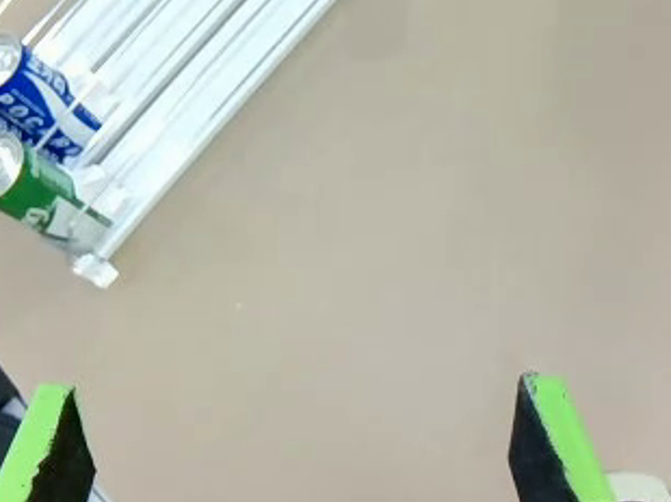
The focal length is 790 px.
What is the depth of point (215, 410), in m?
0.562
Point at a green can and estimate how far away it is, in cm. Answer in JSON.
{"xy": [20, 182], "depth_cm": 52.3}
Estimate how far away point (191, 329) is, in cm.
59.1
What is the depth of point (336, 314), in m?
0.565
